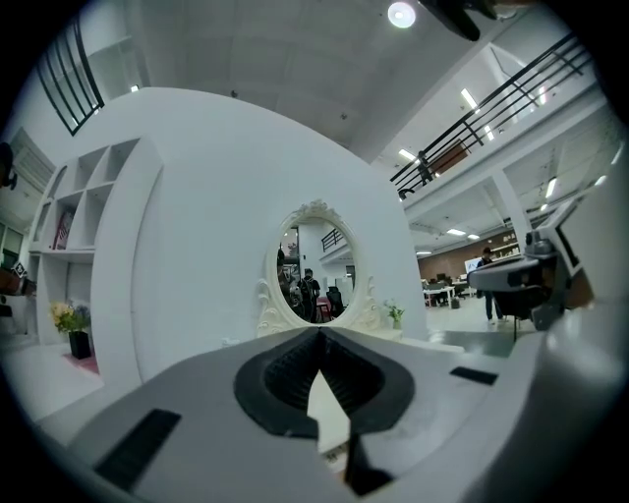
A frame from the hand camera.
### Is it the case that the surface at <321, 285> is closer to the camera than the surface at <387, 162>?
yes

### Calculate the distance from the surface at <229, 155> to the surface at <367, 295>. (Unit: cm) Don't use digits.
one hundred twenty-two centimetres

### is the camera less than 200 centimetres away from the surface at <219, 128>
yes

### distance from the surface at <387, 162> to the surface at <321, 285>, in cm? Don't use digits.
five hundred ninety-nine centimetres

